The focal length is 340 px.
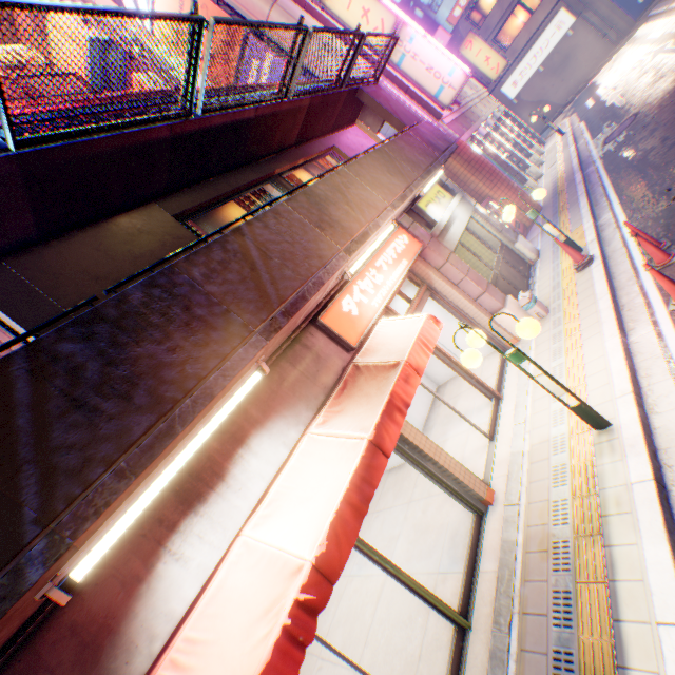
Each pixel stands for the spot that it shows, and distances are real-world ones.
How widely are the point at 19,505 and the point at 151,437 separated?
75 centimetres

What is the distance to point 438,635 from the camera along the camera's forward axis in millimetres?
4652

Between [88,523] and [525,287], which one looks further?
[525,287]

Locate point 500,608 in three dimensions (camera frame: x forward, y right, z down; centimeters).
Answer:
(413, 200, 331)

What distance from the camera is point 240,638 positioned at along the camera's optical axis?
2.63 meters

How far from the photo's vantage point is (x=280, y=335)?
3.82 meters

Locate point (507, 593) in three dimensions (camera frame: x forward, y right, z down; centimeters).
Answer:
(420, 212, 318)

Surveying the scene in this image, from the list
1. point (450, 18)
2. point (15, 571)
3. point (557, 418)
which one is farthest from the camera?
point (450, 18)

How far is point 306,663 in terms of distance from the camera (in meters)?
6.76

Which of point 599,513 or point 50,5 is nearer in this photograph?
point 50,5

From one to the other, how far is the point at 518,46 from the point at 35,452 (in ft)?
134

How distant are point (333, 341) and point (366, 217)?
2.09 m

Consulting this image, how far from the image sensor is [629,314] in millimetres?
5965

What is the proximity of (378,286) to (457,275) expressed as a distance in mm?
2736

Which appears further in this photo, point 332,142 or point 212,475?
point 332,142

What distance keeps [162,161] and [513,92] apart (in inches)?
1456

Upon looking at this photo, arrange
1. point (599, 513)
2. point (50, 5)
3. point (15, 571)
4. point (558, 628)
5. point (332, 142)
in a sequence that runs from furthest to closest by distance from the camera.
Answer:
point (332, 142), point (599, 513), point (558, 628), point (50, 5), point (15, 571)

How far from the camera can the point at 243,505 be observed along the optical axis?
11.4 ft

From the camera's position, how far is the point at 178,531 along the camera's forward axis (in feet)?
10.2

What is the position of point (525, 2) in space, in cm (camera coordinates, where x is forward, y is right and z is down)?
(2755, 1537, -2733)

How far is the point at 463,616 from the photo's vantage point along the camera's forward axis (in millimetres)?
4430

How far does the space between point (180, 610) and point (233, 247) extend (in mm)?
3456

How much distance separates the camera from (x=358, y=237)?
16.8 feet
